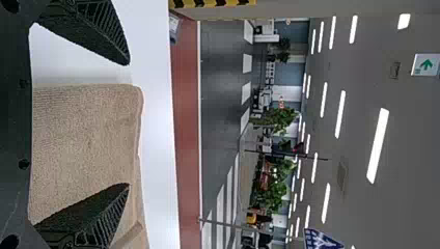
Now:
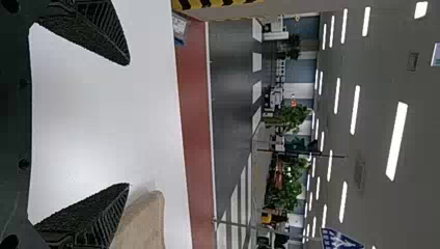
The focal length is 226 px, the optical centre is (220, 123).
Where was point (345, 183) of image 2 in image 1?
[328, 185]
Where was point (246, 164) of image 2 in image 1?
[233, 164]
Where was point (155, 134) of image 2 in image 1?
[149, 134]
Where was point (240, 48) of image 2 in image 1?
[231, 48]
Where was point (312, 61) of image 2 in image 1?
[301, 65]
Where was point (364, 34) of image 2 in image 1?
[351, 41]
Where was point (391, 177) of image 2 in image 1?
[372, 181]
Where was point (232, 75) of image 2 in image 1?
[223, 75]
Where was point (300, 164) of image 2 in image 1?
[286, 165]
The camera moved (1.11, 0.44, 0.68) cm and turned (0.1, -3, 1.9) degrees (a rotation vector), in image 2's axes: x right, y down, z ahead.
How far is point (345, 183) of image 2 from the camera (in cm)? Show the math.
Match in image 1: (328, 185)
Lens distortion: small
Corrected for the turn = (328, 185) rotated by (-0.1, 3, -1.9) degrees = (345, 183)
Parallax in x = 345 − 345 = 0 px, too small to triangulate
Depth by eye ≈ 627.2 cm
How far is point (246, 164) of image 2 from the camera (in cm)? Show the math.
Match in image 1: (233, 164)
Lens distortion: small
Corrected for the turn = (233, 164) rotated by (-0.1, 3, -1.9) degrees = (246, 164)
Parallax in x = 246 − 246 = 0 px, too small to triangulate
Depth by eye ≈ 613.3 cm
